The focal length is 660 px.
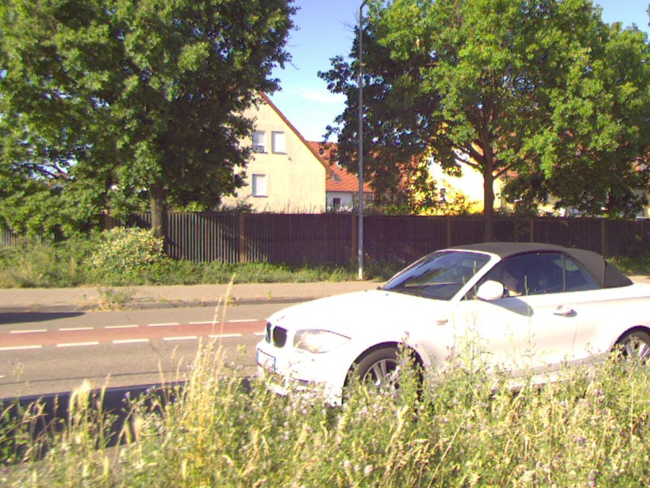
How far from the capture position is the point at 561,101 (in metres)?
18.3

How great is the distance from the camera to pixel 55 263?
18.9 meters

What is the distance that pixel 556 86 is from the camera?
1879 centimetres

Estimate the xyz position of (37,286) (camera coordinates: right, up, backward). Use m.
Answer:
(-7.02, -0.98, -16.92)

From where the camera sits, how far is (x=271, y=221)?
22098mm

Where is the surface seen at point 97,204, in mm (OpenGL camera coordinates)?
(-6712, 1147, -20147)

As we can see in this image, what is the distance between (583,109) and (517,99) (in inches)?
88.6

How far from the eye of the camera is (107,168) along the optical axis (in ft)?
71.0

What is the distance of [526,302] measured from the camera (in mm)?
5660

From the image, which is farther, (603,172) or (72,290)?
(603,172)

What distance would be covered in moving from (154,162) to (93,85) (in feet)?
9.89

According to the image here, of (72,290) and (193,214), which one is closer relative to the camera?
(72,290)

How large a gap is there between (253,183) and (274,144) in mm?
2925

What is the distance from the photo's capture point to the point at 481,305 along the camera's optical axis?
18.1 ft

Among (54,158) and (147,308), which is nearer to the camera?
(147,308)

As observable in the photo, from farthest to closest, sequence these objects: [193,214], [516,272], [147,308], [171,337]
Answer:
1. [193,214]
2. [147,308]
3. [171,337]
4. [516,272]

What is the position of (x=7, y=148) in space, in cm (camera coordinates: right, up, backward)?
(-962, 282, -2088)

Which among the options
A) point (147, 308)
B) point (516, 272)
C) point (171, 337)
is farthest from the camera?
point (147, 308)

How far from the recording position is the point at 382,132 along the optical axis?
2307 cm

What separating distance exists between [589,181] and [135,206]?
1734 centimetres

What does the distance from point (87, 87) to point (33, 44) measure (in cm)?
159

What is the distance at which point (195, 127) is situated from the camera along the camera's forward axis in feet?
60.5

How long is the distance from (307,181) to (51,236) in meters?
24.9
